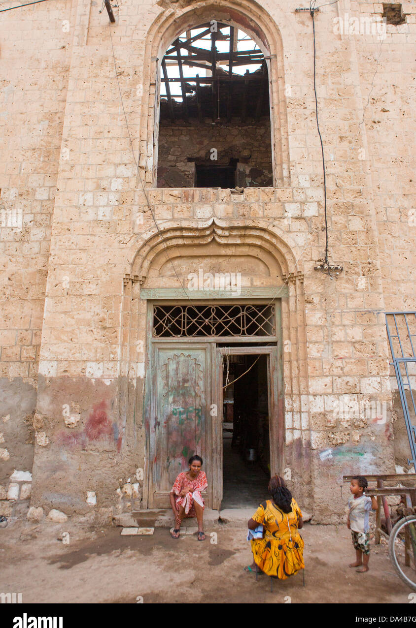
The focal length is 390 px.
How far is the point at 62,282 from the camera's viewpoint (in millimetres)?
5504

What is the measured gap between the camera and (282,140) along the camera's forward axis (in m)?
5.97

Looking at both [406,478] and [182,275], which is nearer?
[406,478]

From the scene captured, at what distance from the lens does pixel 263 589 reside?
354 cm

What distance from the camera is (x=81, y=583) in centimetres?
371

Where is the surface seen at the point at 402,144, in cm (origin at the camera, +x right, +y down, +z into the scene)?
(320, -279, 629)

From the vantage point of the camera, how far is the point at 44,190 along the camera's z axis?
6215mm

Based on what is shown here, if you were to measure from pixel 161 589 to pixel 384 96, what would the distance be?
24.9 feet

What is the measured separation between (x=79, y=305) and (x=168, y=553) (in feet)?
10.7

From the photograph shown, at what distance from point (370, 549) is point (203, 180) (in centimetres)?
933

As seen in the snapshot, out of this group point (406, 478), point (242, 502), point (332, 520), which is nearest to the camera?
point (406, 478)

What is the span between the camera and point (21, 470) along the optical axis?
5.57m

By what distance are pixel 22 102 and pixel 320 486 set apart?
7516 mm

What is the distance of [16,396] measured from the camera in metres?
5.71

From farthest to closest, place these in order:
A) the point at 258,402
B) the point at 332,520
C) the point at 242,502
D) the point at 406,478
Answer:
the point at 258,402 > the point at 242,502 > the point at 332,520 > the point at 406,478

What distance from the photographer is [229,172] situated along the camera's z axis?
1058cm

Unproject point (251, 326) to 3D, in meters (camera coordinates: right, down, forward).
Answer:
(0.81, 0.23, 7.20)

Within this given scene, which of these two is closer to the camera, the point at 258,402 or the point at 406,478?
the point at 406,478

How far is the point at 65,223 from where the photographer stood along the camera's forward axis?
5.66 metres

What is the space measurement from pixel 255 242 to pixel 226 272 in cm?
61

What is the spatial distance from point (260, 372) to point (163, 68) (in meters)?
7.32

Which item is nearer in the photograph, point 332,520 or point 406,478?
point 406,478

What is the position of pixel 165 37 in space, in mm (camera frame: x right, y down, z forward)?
(-724, -4713, 6544)
